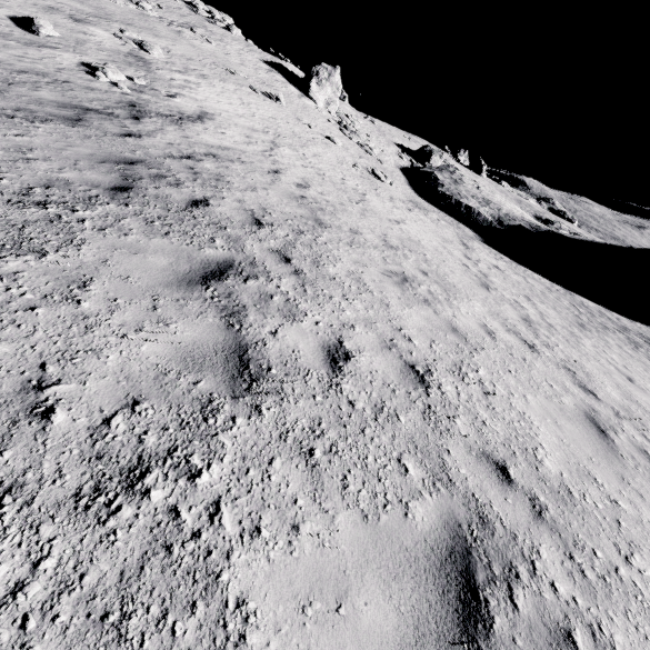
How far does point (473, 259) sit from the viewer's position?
14.4 metres

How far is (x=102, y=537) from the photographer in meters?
1.93

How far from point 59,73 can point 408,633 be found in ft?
50.2

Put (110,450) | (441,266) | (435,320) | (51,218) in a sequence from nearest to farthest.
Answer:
1. (110,450)
2. (51,218)
3. (435,320)
4. (441,266)

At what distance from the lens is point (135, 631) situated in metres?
1.67

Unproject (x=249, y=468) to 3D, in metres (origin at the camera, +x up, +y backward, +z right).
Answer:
(-1.04, -2.56, -0.55)

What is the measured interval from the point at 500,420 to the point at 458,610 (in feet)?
8.00

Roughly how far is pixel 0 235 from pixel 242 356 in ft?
9.38

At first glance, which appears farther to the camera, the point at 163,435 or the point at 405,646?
the point at 163,435

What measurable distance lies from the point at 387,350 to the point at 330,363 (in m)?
0.98

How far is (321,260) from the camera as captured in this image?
6.35 m

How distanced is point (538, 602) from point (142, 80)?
17.9 metres

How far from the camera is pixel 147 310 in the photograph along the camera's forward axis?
3.58 m

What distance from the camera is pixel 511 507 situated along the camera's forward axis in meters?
3.09

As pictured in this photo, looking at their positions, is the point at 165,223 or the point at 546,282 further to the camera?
the point at 546,282

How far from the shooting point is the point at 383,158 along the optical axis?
1196 inches

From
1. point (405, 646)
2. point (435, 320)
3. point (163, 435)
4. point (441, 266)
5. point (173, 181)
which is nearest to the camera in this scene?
point (405, 646)

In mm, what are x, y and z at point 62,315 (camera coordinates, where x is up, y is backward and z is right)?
(87, -3145, -2290)

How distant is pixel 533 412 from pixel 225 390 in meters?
4.09

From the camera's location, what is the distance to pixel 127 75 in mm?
13778

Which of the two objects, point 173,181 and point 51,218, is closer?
point 51,218

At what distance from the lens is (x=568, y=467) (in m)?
3.95

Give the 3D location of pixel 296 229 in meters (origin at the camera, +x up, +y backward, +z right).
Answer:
(1.93, -7.26, -0.58)
